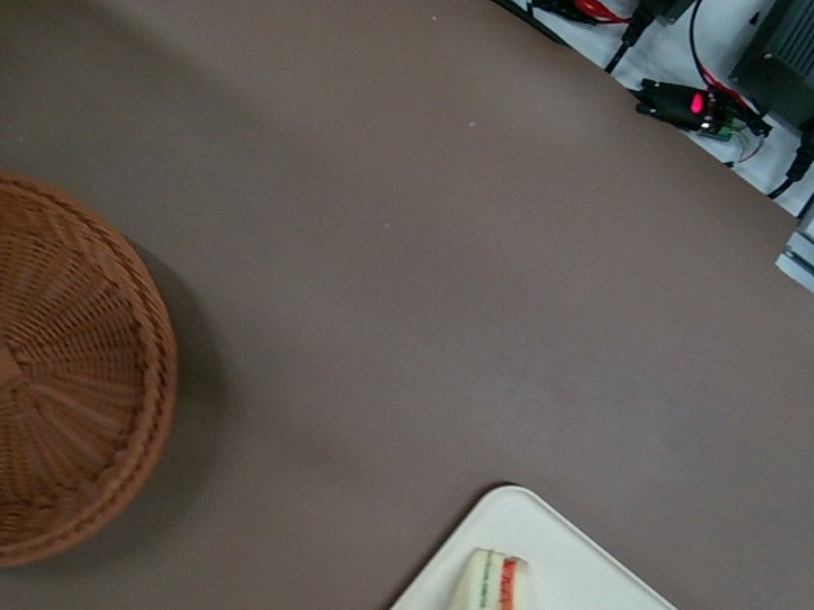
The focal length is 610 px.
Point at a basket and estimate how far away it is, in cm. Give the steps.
Position in the image: (54, 348)
Edges: (51, 188), (51, 554)
Apparent size = 554 − 188 = 366 px
True size ≈ 27.2 cm
Distance = focal length × true size ÷ apparent size = 610 × 27.2 ÷ 366 = 45.3 cm
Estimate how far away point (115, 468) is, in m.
0.47
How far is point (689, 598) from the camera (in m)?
0.56
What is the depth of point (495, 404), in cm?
53.1
